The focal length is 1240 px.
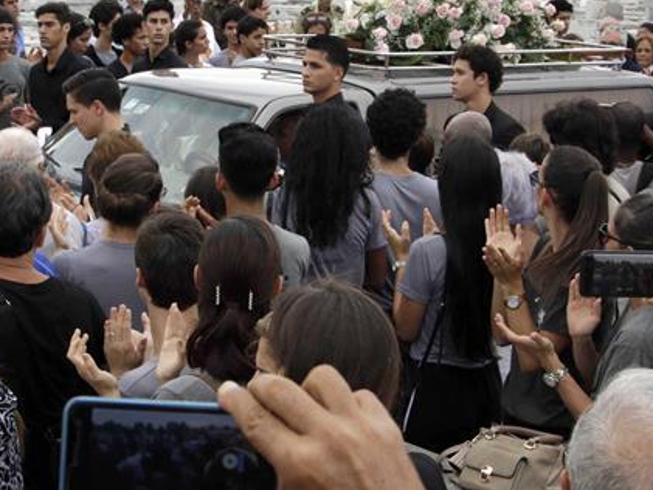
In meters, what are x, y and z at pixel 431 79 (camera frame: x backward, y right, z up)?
(-7.41, 0.61, 0.97)

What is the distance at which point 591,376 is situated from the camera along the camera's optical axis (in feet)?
13.7

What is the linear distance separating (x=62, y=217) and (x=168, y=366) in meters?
2.10

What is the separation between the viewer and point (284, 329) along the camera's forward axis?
226 centimetres

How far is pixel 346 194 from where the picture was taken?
16.5ft

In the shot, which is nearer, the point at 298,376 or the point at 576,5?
the point at 298,376

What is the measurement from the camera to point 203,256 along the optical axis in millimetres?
3081

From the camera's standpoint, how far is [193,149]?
21.4 feet

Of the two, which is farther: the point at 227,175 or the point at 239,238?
the point at 227,175

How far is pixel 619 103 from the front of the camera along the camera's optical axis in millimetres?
7179

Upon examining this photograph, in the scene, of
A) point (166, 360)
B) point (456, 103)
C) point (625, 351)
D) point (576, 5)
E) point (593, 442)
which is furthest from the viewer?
point (576, 5)

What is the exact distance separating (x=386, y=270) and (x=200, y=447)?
12.8 ft

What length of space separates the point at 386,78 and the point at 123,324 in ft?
13.8

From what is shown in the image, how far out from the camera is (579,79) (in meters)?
7.91

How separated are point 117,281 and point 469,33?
15.2 ft

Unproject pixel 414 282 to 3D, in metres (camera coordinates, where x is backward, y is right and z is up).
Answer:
(-4.56, 0.32, -0.14)

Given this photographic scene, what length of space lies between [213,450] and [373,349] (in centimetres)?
87

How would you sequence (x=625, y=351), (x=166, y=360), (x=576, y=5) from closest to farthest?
(x=166, y=360), (x=625, y=351), (x=576, y=5)

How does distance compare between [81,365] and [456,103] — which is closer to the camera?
[81,365]

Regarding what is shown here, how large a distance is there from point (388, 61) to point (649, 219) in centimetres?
411

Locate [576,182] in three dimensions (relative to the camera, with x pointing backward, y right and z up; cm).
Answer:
(-437, 85, 21)

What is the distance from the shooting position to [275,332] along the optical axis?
2282 mm

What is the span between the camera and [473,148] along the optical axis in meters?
4.64
